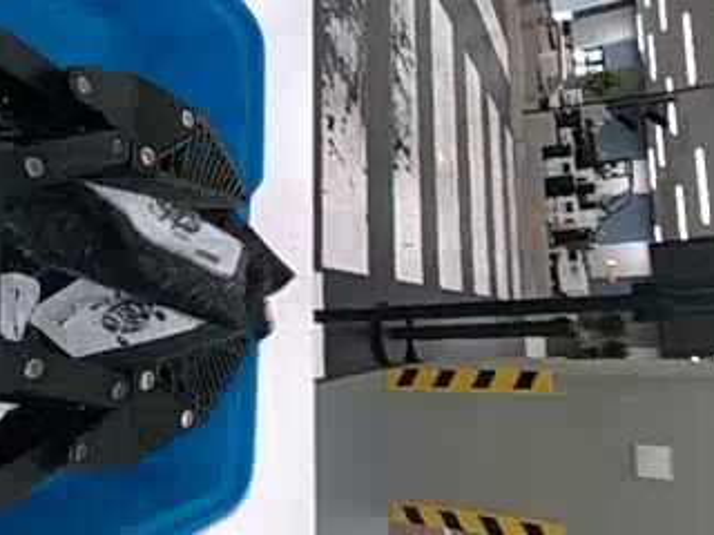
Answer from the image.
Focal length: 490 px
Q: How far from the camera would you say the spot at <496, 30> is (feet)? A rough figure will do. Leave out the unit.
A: 19
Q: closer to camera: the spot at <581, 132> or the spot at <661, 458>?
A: spot at <661, 458>
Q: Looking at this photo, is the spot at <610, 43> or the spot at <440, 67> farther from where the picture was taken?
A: spot at <610, 43>
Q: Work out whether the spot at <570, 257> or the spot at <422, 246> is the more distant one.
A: spot at <570, 257>
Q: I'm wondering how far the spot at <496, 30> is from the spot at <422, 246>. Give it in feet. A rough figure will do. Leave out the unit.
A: 13
